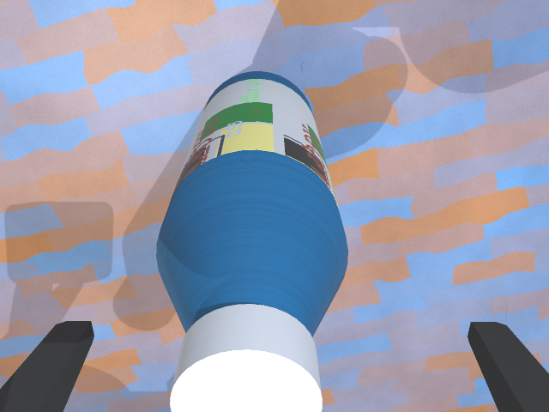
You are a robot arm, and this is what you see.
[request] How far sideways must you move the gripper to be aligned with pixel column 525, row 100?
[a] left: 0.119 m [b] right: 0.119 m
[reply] [b]
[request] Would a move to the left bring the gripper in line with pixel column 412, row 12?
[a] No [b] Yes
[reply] [a]
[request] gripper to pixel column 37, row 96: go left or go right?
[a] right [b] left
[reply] [b]
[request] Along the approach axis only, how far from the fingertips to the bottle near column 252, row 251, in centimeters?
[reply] 1.3 cm
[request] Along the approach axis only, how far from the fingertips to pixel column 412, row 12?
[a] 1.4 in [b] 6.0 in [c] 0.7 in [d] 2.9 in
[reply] [b]
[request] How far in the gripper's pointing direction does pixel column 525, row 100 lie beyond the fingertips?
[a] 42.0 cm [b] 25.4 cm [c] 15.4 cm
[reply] [c]
